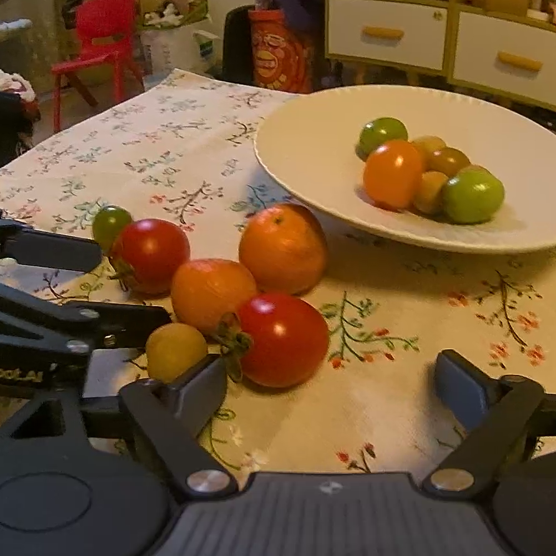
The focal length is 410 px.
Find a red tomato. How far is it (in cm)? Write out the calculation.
Pixel: (283, 339)
Endpoints: (278, 293), (288, 388)
Size in pixels = sqrt((288 - 278)^2 + (388 - 293)^2) = 96 px
Real size ≈ 3.5 cm
Depth = focal length * real size / size in pixels = 410 * 3.5 / 96 = 14.9 cm
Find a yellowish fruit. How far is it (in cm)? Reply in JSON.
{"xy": [176, 350], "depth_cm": 13.6}
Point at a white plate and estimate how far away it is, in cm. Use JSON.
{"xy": [544, 198], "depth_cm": 22.4}
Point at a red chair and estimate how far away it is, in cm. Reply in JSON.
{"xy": [102, 36], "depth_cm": 131.4}
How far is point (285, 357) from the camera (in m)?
0.14
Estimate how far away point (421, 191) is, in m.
0.22
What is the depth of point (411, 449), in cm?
13.2
